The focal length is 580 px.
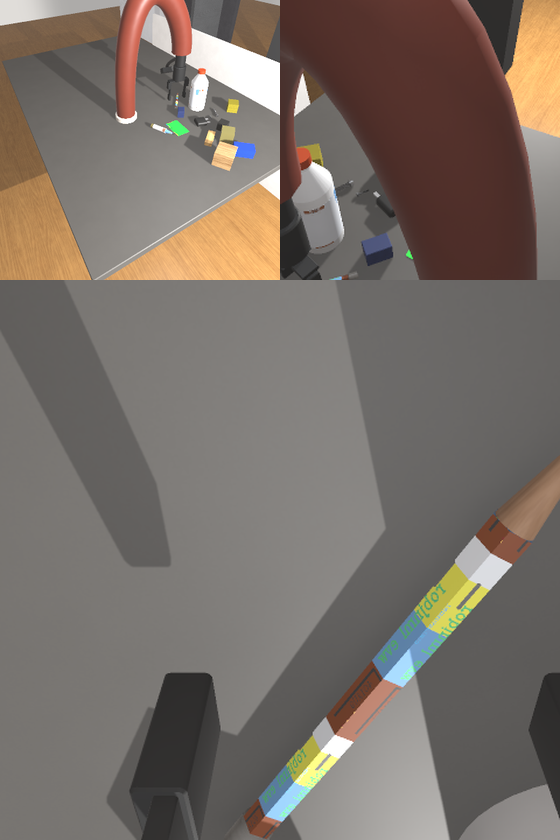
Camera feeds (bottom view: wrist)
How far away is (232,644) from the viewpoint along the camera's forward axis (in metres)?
0.13

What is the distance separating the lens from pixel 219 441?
10.3 cm

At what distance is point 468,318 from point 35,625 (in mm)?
105

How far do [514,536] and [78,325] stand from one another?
0.260ft

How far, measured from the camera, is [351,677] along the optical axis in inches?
5.20

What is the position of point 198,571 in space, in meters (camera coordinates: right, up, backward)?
(-0.016, -0.002, -0.119)

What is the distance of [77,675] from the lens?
13.7 cm

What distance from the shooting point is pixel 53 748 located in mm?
152

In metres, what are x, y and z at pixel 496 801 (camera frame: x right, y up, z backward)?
(0.058, -0.065, -0.154)

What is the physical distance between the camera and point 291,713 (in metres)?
0.14

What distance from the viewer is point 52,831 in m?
0.17

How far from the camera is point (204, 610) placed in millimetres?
124

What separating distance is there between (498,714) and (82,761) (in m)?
0.11

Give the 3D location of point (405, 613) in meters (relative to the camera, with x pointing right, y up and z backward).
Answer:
(0.026, -0.011, -0.121)

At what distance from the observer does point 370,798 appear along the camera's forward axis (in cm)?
15.6

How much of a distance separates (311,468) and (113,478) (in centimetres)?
3.6

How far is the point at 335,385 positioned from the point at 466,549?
0.04 metres

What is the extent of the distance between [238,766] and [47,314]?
0.11 metres
